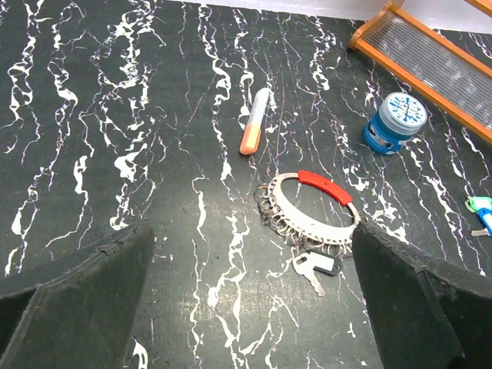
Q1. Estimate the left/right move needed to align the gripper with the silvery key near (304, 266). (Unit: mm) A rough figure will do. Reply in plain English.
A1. About 58 mm to the right.

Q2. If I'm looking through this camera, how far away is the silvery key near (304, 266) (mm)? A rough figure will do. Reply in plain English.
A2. I'd say 395 mm.

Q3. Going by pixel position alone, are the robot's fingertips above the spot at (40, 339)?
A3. Yes.

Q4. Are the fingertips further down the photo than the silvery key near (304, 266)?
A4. No.

